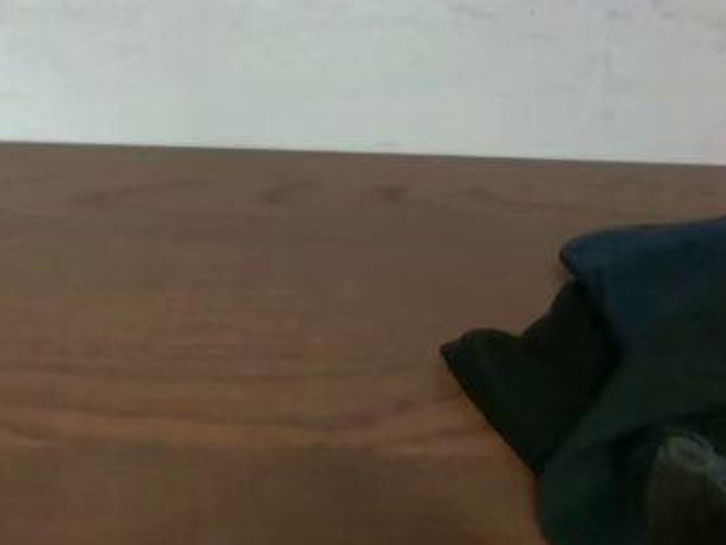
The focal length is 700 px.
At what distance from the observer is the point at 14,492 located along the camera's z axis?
0.28 m

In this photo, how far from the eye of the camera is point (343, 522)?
294 millimetres

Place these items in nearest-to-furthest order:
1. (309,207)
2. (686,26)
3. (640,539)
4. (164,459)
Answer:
1. (640,539)
2. (164,459)
3. (309,207)
4. (686,26)

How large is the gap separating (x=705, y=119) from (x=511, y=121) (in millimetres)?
168

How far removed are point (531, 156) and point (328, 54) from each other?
20.3cm

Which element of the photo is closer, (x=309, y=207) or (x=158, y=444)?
(x=158, y=444)

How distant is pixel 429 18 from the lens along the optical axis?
1.809 feet

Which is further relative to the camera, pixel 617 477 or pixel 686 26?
pixel 686 26

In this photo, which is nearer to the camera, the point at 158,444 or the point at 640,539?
the point at 640,539

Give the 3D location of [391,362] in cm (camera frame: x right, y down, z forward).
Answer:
(1.4, 4.8, 38.3)

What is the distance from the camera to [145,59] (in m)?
0.54

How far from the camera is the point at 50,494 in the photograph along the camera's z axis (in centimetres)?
28.7

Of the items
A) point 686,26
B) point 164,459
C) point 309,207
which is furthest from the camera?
point 686,26

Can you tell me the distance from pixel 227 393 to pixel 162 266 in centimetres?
12.6

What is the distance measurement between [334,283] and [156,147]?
24.4 centimetres

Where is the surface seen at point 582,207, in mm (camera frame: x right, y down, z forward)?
(170, -51, 563)

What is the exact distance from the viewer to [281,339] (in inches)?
15.37

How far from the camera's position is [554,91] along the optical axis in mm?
595

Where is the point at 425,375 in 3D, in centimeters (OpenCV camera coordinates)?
(3.2, 5.4, 37.7)

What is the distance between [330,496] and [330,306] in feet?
0.46

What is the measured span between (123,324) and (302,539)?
0.17 metres

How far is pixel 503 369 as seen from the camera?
0.37 meters

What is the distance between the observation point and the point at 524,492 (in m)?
0.32
